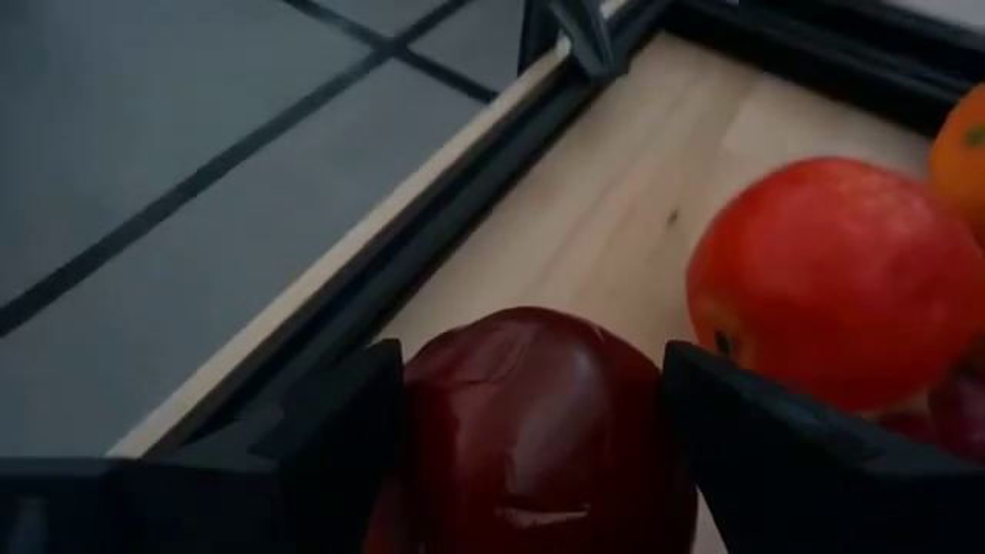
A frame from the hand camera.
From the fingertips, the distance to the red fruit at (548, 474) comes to 0.03 meters.
